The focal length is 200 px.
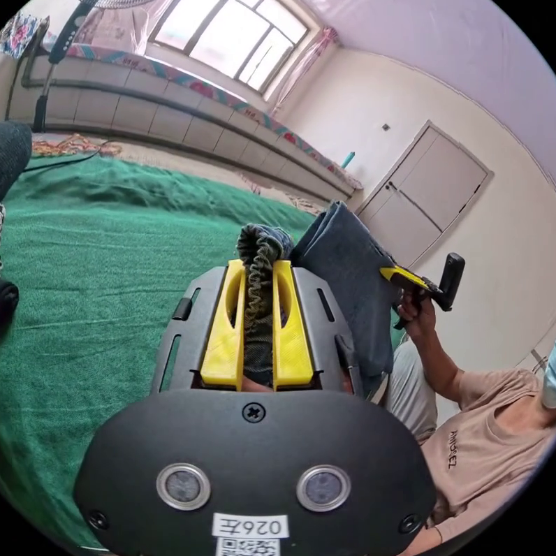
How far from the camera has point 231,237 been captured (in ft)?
2.05

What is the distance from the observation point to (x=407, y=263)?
3.13 m

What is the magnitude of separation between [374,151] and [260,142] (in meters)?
2.65

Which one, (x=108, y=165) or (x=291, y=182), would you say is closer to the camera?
(x=108, y=165)

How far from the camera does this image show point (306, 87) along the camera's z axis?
126.53 inches

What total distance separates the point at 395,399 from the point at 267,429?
0.87m

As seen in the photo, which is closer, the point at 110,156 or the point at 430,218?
the point at 110,156

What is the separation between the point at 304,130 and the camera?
11.970ft

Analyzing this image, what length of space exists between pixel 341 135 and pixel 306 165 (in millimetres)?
1994

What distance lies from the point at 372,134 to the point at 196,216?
400.6cm

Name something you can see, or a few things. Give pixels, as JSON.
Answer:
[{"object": "tan shirt", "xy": [480, 438]}, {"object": "gathered elastic waistband", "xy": [262, 249]}, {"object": "hanging denim", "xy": [348, 269]}]

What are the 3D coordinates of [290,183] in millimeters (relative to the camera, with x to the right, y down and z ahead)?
(177, -1229, 2381)

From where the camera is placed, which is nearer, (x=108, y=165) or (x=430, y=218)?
(x=108, y=165)

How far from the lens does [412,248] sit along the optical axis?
3.07 m

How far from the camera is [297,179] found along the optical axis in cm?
240.5

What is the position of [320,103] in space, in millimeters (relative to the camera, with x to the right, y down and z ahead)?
(1059, -3807, 3224)

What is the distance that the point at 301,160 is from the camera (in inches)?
84.20

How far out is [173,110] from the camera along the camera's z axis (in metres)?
0.98
